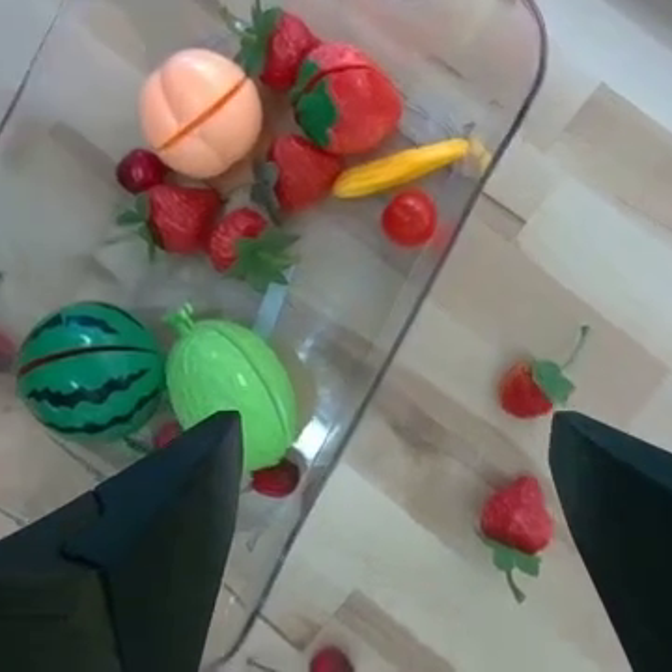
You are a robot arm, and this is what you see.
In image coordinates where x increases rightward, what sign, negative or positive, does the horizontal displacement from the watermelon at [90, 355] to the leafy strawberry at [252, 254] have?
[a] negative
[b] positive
[b] positive

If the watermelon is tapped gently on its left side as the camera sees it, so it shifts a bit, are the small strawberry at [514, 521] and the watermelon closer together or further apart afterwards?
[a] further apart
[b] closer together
[b] closer together

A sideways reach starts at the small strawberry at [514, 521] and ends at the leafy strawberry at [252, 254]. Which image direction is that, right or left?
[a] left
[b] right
[a] left

